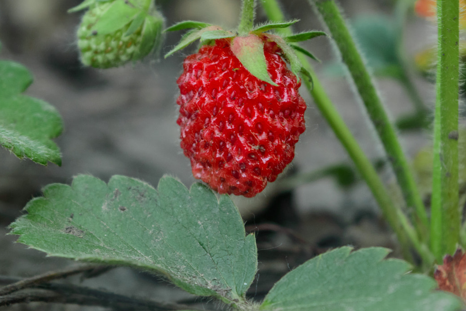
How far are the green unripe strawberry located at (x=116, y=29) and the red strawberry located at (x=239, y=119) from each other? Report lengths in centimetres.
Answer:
That's roughly 2.6 centimetres.
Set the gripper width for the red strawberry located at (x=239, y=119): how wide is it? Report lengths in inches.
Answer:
I'd put it at 0.6 inches.
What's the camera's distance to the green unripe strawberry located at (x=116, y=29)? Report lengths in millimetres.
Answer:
Approximately 135 millimetres.
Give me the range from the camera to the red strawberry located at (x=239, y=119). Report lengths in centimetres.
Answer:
Depth: 11.8 centimetres.
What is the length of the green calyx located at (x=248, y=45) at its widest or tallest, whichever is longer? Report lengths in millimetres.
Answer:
20 millimetres end to end.
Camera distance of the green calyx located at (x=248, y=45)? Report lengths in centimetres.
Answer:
Estimated at 11.8 centimetres.
